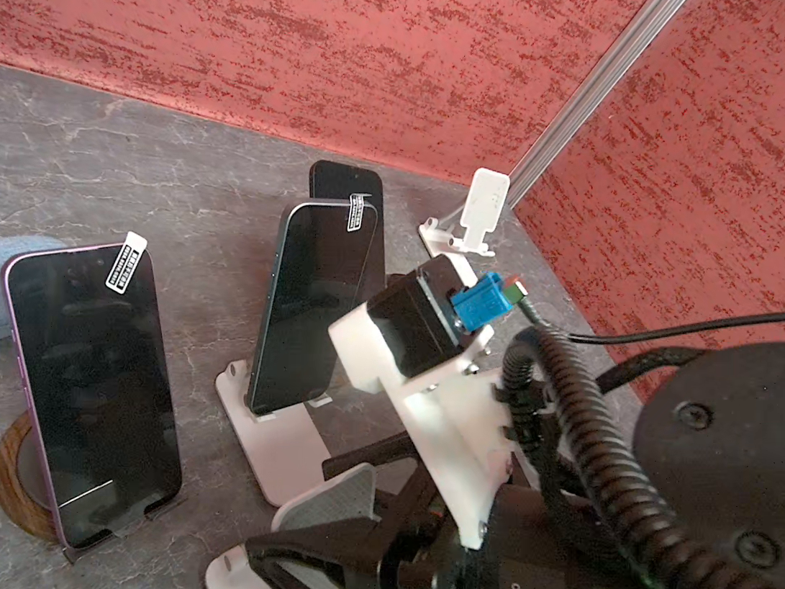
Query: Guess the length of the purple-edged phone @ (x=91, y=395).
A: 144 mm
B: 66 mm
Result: A: 144 mm
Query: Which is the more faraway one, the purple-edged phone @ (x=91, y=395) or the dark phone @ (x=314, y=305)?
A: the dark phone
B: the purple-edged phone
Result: A: the dark phone
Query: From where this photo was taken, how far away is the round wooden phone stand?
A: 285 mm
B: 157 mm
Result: A: 285 mm
